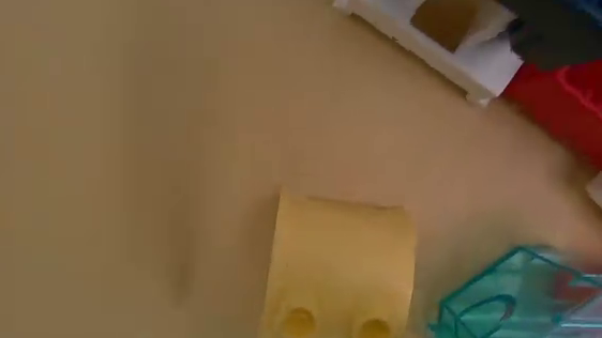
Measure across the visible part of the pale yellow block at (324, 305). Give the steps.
Real size ≈ 3.3 cm
Endpoints: (265, 297), (406, 318)
Apparent size = sqrt((406 - 265)^2 + (318 - 297)^2) = 143 px
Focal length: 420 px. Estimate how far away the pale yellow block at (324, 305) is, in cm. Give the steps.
Depth = focal length * real size / apparent size = 420 * 3.3 / 143 = 9.7 cm
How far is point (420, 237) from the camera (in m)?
0.111
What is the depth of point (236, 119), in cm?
10.7
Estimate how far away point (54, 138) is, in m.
0.109
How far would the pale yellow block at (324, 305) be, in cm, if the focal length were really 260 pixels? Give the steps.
Depth = focal length * real size / apparent size = 260 * 3.3 / 143 = 6.0 cm
